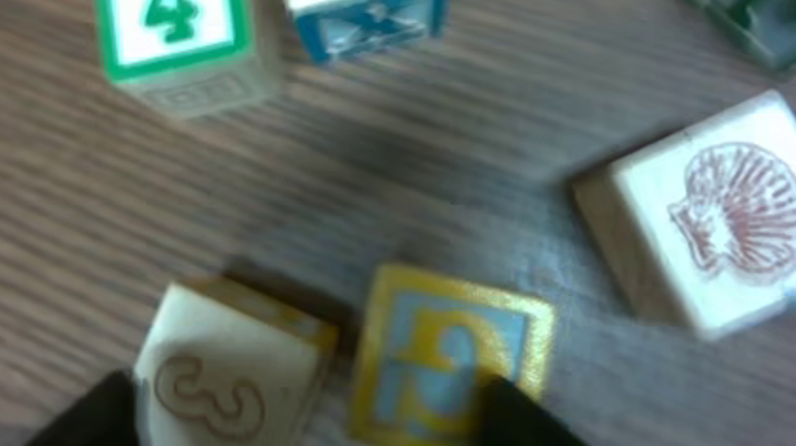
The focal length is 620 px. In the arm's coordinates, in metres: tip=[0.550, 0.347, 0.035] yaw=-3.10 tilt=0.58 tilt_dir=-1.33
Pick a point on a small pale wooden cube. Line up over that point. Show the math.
Small pale wooden cube: at (238, 352)
Going straight down, the gripper lands at: (331, 389)
Gap right in the image: about -0.016 m
Gap up in the image: about 0.007 m
Image right, in the arm's axes = (cos(yaw), sin(yaw)) = (cos(-3.10), sin(-3.10)) = (-0.999, -0.042)
Image up, in the arm's axes = (-sin(yaw), cos(yaw)) = (0.042, -0.999)
Move = gap right * image right + gap up * image up = -0.016 * (-0.999, -0.042) + 0.007 * (0.042, -0.999) = (0.016, -0.006) m
Goal = tip + move = (0.550, 0.347) + (0.016, -0.006) = (0.566, 0.341) m
Length of the move = sqrt(0.016^2 + (-0.006)^2) = 0.017 m
Lined up before the move (within 0.02 m)? 0.017 < 0.02, so yes
